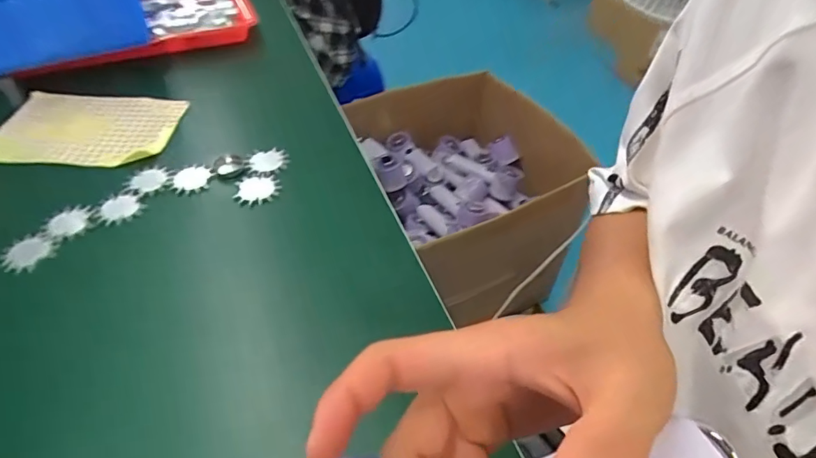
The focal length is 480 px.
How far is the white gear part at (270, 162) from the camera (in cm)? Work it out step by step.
Opposite edges: (246, 165), (288, 157)
Physical span ≈ 4.3 cm
Span in pixels = sqrt((288 - 246)^2 + (165 - 157)^2) = 43 px
Depth = focal length * physical span / span in pixels = 480 * 4.3 / 43 = 48.0 cm
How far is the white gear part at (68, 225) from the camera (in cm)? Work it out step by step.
Opposite edges: (45, 231), (93, 212)
Physical span ≈ 4.6 cm
Span in pixels = sqrt((93 - 45)^2 + (231 - 212)^2) = 52 px
Depth = focal length * physical span / span in pixels = 480 * 4.6 / 52 = 42.5 cm
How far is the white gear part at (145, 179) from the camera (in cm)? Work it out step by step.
Opposite edges: (126, 189), (170, 172)
Physical span ≈ 4.6 cm
Span in pixels = sqrt((170 - 126)^2 + (189 - 172)^2) = 47 px
Depth = focal length * physical span / span in pixels = 480 * 4.6 / 47 = 47.0 cm
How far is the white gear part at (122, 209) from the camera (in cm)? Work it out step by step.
Opposite edges: (97, 215), (141, 202)
Physical span ≈ 4.2 cm
Span in pixels = sqrt((141 - 97)^2 + (215 - 202)^2) = 46 px
Depth = focal length * physical span / span in pixels = 480 * 4.2 / 46 = 43.8 cm
